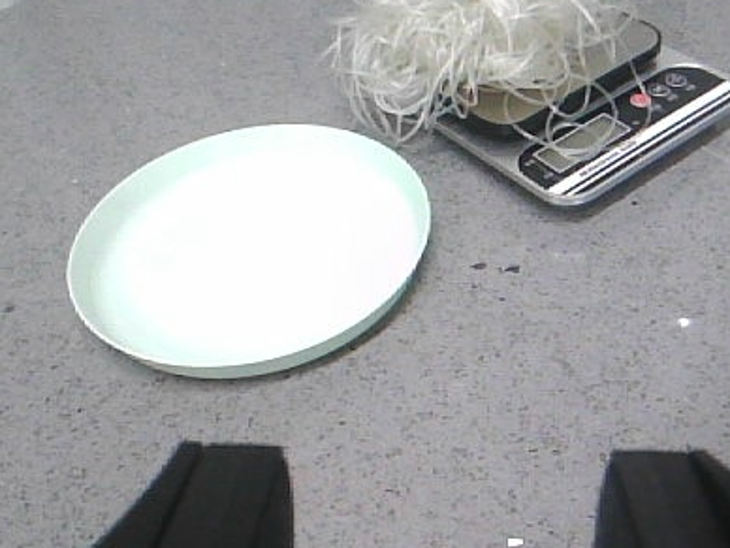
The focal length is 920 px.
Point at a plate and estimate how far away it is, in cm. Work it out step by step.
Pixel: (256, 247)
Edges: (72, 296), (428, 207)
Span in the image = √((428 − 72)² + (296 − 207)²) = 367 px
True span ≈ 18.0 cm
Depth = focal length × true span / span in the image = 920 × 18.0 / 367 = 45.1 cm
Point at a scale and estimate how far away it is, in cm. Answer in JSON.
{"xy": [571, 144], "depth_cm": 49.7}
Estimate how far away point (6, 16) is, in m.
0.71
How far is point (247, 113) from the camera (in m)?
0.59
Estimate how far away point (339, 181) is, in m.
0.52
